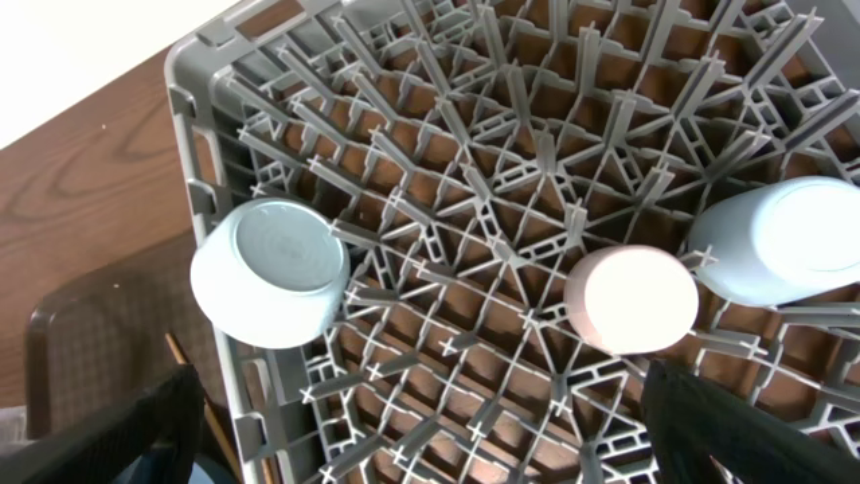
**Question:** Where would you grab the pink cup, its left or right side, to pull it out toward the nearest side edge of the image?
1) left 2) right
**Answer:** 2) right

**Question:** Which of the gripper's sides, left or right, faces away from the pink cup from the wrist camera's view?
1) right 2) left
**Answer:** 2) left

